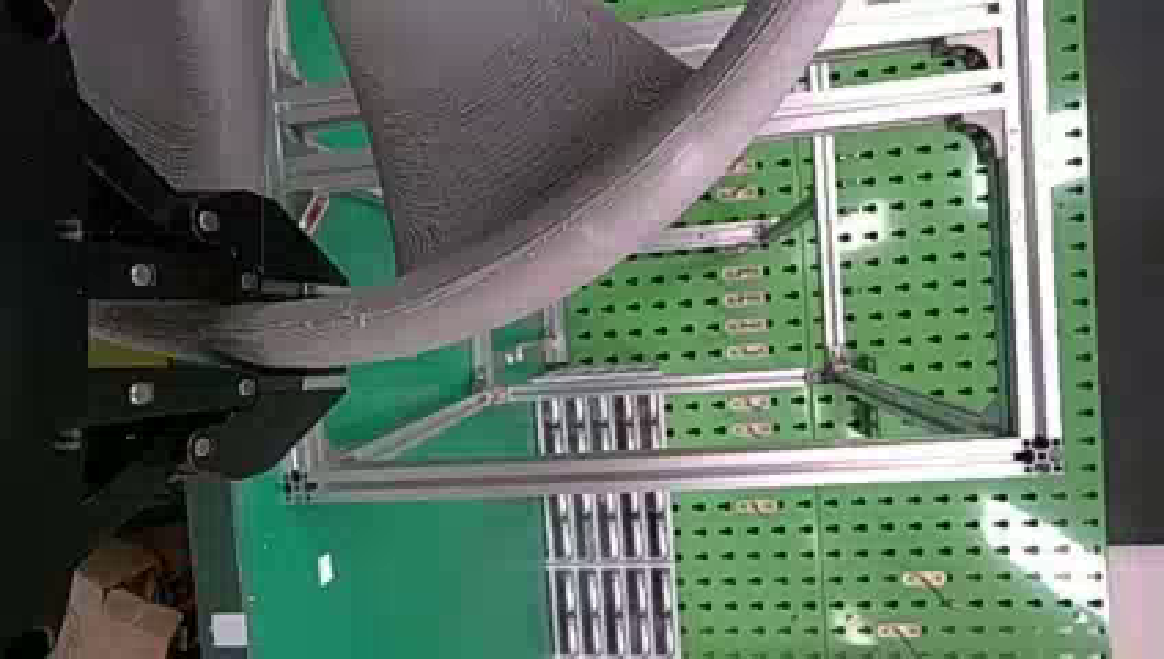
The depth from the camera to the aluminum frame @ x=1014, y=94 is twenty-nine centimetres.
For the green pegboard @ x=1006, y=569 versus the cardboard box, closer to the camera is the cardboard box.
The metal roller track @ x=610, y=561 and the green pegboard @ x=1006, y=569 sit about seventy-four centimetres from each other.
